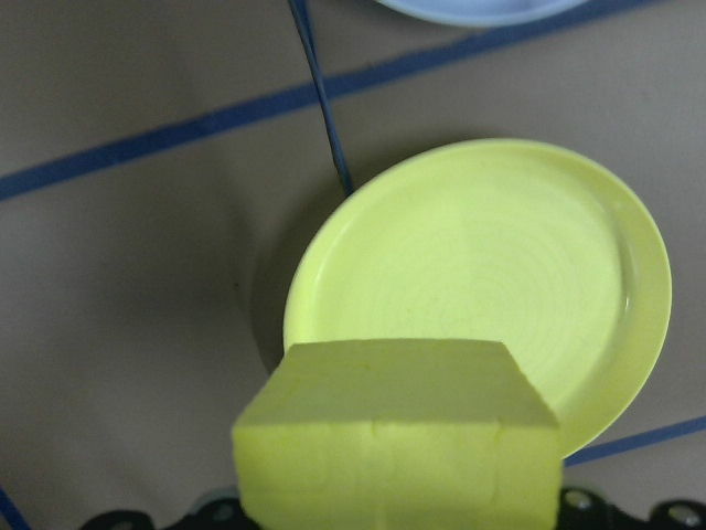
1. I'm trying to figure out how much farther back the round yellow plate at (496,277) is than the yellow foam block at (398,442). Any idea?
16 centimeters
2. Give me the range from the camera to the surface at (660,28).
23 centimeters
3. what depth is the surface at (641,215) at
25 centimeters
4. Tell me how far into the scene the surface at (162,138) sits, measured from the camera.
23 centimeters
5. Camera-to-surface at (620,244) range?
26 centimeters
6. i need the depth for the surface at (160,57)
22 centimeters
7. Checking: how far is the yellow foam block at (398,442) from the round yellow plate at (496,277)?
18 centimeters
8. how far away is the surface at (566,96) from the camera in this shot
24 centimeters
